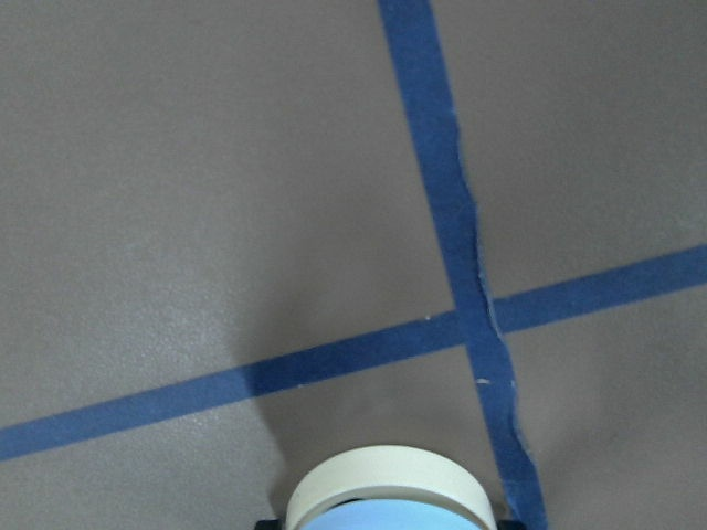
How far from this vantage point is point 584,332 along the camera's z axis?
0.452 feet

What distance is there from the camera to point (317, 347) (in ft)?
0.47

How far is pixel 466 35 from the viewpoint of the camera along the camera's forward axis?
0.370 ft

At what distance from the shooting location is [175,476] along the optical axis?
16.0cm

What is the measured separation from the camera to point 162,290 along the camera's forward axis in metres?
0.14

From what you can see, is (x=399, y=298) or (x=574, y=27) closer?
(x=574, y=27)

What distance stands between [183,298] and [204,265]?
0.039 feet

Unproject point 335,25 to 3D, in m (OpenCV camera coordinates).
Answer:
(-0.004, -0.053, 0.113)

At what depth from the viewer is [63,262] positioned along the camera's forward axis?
136mm

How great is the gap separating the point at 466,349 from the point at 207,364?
73 mm

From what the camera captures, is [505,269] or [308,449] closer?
[505,269]

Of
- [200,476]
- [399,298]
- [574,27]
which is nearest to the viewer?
[574,27]

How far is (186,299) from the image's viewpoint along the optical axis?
13.9cm

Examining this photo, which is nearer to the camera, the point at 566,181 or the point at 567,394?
the point at 566,181

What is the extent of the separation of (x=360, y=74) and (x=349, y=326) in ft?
0.21

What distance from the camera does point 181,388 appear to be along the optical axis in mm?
148

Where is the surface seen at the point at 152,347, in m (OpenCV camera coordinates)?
(-0.057, 0.022, 0.145)

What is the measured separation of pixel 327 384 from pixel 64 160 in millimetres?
89

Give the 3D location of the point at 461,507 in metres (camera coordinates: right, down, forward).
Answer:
(0.028, 0.063, 0.135)

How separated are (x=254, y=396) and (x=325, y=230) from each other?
55 mm

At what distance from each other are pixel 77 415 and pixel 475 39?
15.0 centimetres

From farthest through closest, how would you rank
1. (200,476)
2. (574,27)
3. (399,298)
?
1. (200,476)
2. (399,298)
3. (574,27)

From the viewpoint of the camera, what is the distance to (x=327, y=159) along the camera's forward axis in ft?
0.40
